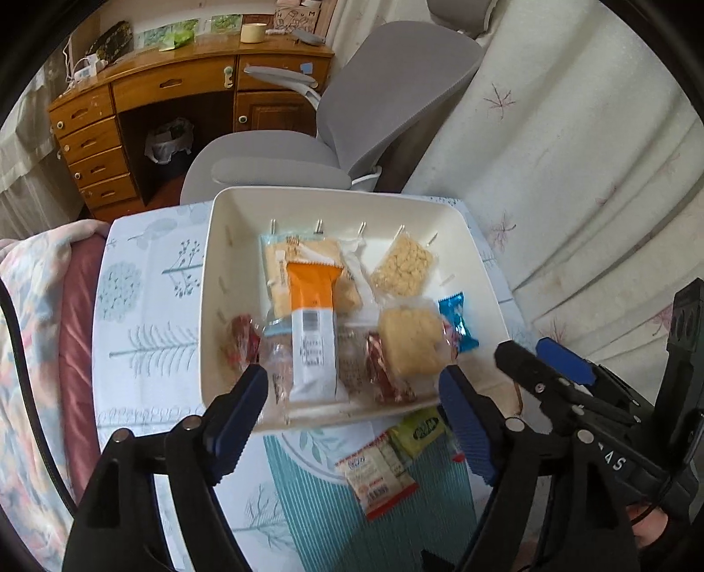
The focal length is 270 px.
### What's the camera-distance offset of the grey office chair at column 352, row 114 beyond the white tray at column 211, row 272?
Approximately 12.1 in.

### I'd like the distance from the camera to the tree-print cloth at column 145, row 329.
Approximately 9.8 in.

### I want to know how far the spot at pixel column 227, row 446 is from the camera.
Approximately 2.8 in.

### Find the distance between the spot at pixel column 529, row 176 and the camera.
Approximately 13.8 in.

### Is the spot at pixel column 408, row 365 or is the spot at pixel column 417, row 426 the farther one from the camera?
The spot at pixel column 417, row 426.

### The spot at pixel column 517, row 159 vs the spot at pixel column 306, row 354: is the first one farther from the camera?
Yep.

